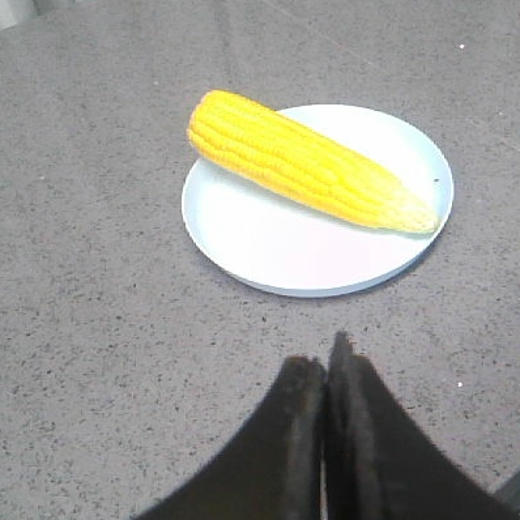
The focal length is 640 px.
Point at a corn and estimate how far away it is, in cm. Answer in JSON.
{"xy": [239, 133], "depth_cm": 42.2}
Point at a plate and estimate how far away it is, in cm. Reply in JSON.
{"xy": [282, 247], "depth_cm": 41.8}
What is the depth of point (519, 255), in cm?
40.8
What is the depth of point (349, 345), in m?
0.12
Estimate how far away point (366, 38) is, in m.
0.60
